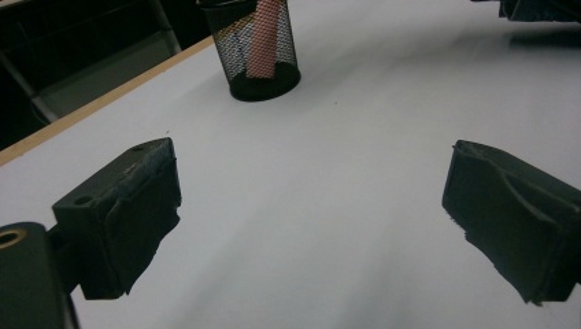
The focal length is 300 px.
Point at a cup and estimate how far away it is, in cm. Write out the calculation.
Pixel: (262, 51)
Opposite edges: (217, 53), (292, 39)
Size in the image = sqrt((292 - 217)**2 + (53 - 39)**2) = 76 px
Actual size ~ 7.5 cm
Distance = focal length * actual size / size in the image = 300 * 7.5 / 76 = 29.6 cm
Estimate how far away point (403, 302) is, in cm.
13.8
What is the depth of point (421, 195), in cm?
18.3
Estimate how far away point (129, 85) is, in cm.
47.3
